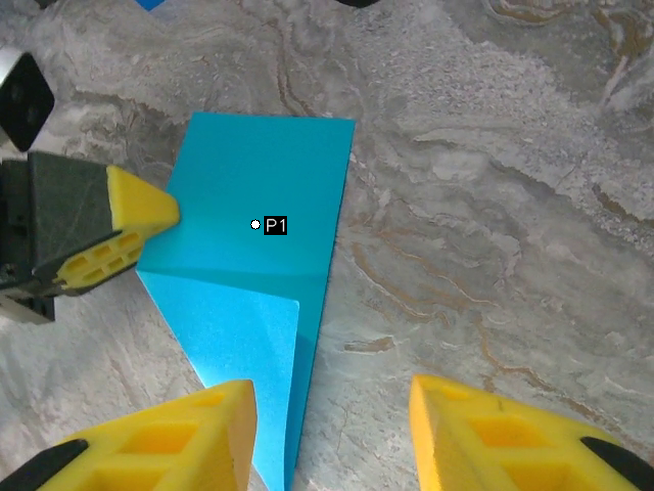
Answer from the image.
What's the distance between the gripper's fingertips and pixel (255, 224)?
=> 5.2 in
